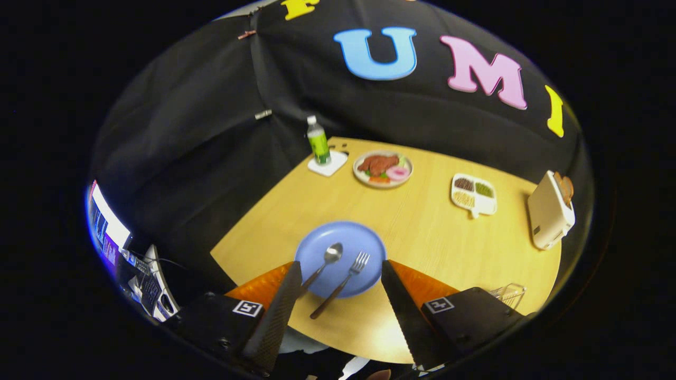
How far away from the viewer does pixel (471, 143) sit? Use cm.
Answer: 53.0 centimetres
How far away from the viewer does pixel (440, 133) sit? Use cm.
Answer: 58.2 centimetres
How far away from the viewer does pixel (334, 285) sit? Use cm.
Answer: 31.1 centimetres
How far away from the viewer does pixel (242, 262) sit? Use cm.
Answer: 37.7 centimetres
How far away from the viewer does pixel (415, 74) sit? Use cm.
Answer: 43.7 centimetres
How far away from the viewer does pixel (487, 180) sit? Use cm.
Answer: 46.7 centimetres
